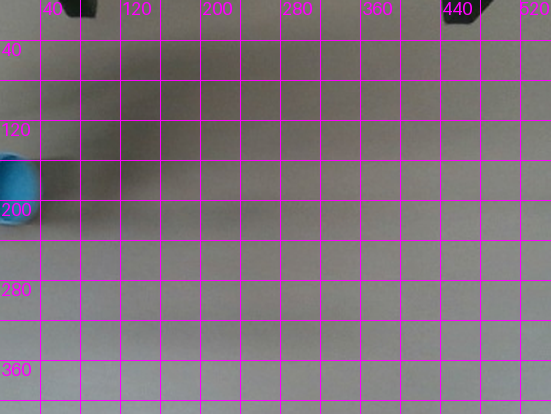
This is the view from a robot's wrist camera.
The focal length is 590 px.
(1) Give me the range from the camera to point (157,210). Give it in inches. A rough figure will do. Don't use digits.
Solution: twenty-four inches
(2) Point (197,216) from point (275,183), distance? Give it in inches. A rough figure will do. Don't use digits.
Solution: three inches
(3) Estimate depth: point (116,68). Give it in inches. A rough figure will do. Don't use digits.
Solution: twenty-seven inches
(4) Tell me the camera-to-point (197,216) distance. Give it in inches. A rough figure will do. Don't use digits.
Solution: twenty-three inches
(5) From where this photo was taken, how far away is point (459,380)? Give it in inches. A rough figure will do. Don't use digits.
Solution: nineteen inches
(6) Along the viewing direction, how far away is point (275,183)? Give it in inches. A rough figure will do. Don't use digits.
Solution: twenty-three inches
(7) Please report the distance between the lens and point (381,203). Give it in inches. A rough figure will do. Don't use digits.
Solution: twenty-two inches
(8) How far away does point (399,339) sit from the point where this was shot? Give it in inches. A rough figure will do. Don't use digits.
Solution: twenty inches
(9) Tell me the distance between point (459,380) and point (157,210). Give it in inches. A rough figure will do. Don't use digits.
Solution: thirteen inches
